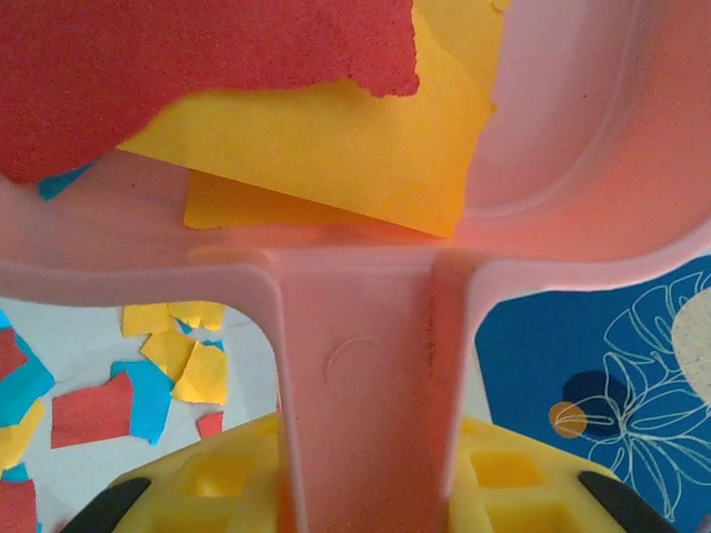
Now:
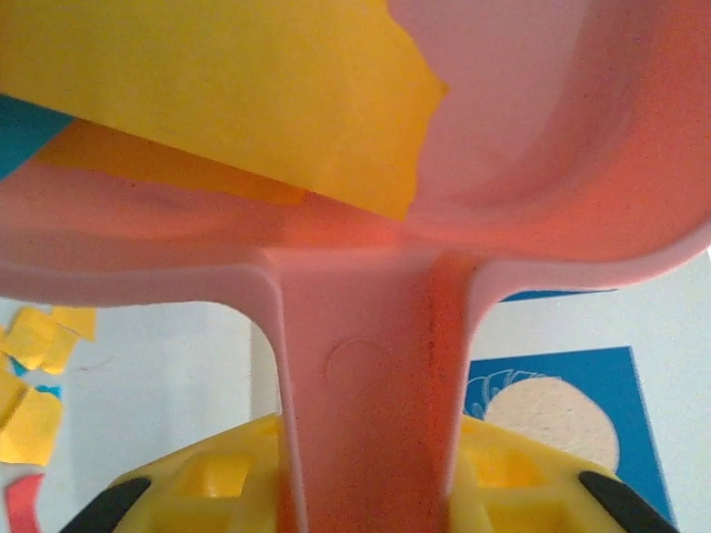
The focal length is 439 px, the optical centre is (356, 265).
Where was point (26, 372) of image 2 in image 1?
[191, 330]
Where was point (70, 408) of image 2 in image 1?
[233, 357]
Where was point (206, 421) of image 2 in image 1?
hidden
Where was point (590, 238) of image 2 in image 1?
moved
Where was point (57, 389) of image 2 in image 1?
[219, 342]
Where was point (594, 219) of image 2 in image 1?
moved
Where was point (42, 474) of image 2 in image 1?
[222, 411]
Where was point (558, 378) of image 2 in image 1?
out of view
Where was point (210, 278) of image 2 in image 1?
moved
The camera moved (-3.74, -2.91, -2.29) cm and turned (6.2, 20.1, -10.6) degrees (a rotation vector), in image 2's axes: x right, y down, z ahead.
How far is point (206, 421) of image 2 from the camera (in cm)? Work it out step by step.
Same point in image 1: hidden, so can't triangulate
Depth ≈ 68.0 cm
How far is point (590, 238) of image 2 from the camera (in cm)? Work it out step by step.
Same point in image 1: it moved, so can't triangulate
Depth ≈ 7.3 cm
